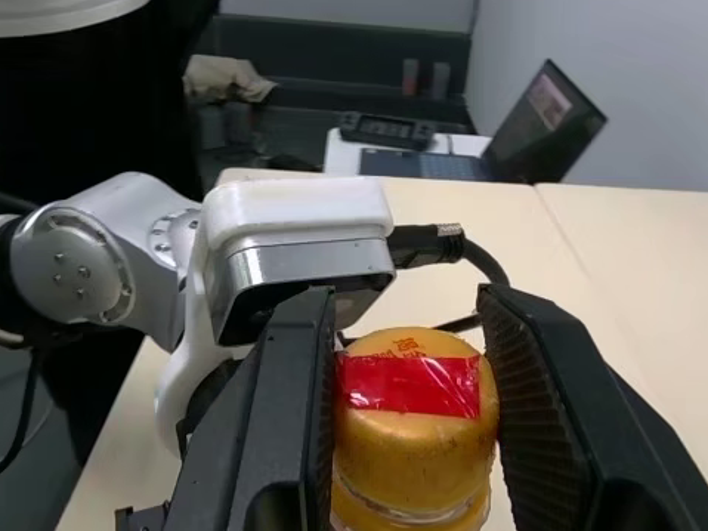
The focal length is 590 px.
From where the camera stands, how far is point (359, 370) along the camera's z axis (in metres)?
0.09

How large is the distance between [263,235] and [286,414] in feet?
0.24

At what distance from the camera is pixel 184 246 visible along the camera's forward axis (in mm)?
242

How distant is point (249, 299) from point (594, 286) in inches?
19.27

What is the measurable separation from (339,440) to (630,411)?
0.135 ft

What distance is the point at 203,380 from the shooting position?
19.3cm

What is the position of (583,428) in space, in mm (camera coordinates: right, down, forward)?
(25, 18, 65)

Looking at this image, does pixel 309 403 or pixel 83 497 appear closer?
pixel 309 403

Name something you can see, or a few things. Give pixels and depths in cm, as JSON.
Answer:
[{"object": "cap", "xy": [413, 403], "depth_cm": 8.6}]

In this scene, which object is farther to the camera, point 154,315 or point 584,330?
point 154,315

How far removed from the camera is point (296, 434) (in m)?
0.06

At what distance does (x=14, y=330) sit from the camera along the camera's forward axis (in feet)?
0.93

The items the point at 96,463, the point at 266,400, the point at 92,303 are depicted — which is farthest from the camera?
the point at 96,463

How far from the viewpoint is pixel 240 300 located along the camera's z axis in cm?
12.9

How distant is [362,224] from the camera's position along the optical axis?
0.14 metres

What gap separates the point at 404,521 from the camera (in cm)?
9.0

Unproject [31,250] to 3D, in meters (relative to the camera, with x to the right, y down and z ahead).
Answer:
(-0.139, -0.006, 0.250)

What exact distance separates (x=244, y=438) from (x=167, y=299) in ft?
0.62
